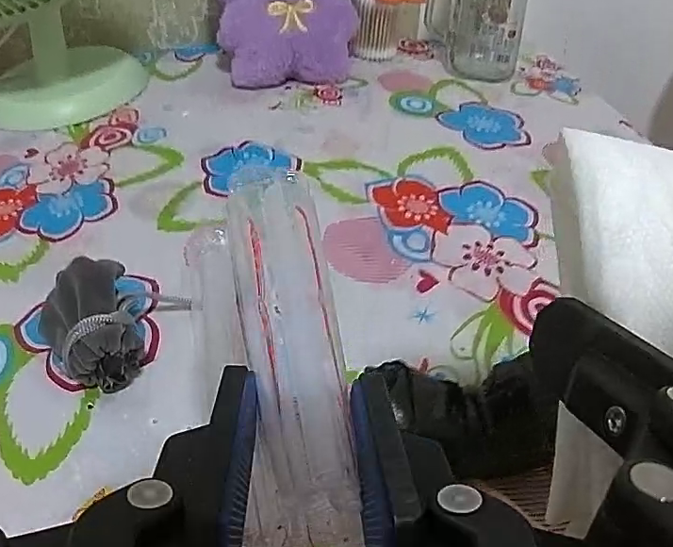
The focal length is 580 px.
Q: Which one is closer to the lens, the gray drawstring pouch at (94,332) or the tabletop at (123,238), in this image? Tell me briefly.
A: The closer one is the gray drawstring pouch.
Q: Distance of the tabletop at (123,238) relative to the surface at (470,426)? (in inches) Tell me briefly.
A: Around 9.7 in.
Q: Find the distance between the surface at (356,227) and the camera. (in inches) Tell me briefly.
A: The surface at (356,227) sits about 14.9 in away.
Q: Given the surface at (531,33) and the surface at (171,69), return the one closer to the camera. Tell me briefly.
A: That would be the surface at (171,69).
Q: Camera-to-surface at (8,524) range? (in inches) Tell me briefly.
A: About 8.2 in.
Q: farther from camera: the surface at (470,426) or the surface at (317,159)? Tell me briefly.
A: The surface at (317,159) is further away.
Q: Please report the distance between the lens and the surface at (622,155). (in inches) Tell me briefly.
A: It's roughly 4.4 in from the lens.
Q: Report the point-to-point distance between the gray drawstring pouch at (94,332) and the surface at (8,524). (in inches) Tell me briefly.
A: Around 3.9 in.
